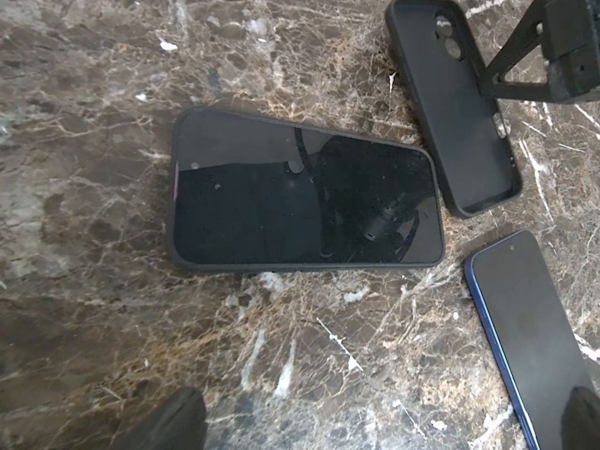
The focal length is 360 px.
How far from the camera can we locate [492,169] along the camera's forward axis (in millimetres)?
244

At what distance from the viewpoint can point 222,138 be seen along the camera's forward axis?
0.185 meters

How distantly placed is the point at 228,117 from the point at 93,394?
11.9 centimetres

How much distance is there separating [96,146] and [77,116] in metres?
0.014

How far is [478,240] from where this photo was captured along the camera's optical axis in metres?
0.231

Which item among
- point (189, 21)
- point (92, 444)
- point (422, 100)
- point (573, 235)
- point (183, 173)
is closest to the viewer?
point (92, 444)

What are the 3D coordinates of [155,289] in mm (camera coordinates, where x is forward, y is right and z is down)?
(171, -57, 25)

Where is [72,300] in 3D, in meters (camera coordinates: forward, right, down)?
(0.163, -0.083, 0.026)

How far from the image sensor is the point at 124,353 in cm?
16.3

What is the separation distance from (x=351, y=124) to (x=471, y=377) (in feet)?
0.530

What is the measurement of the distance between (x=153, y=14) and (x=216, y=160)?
83 millimetres

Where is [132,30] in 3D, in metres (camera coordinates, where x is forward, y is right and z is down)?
(0.197, -0.079, -0.090)

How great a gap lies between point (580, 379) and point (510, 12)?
12.36 inches

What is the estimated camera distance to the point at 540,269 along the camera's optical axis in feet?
0.745

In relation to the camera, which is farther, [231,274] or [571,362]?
[571,362]

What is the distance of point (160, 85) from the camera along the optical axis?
0.194 meters

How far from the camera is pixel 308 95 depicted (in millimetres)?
218

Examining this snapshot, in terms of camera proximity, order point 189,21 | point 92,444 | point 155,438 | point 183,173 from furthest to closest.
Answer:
point 189,21 → point 183,173 → point 92,444 → point 155,438

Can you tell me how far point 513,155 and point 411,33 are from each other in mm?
118

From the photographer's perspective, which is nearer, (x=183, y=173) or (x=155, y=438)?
(x=155, y=438)

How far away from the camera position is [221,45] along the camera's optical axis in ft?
0.687

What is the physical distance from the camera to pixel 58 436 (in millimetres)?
152

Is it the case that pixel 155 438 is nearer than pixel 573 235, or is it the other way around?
pixel 155 438
